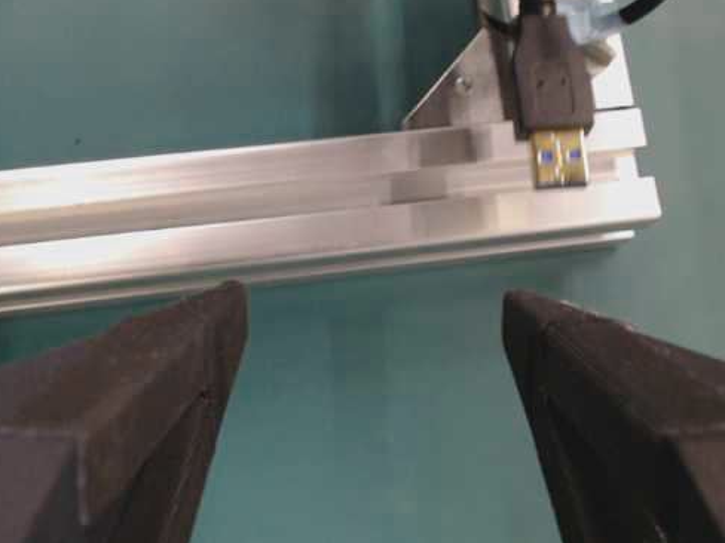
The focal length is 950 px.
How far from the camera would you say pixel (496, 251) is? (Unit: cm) About 24.9 centimetres from the camera.
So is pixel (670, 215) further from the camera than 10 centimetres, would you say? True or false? true
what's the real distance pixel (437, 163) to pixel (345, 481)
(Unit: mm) Looks like 85 millimetres.
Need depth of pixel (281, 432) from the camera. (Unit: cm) I'd say 24.5 centimetres.
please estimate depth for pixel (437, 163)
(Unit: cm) 23.5 centimetres from the camera.
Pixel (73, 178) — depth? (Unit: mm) Depth: 226 millimetres.
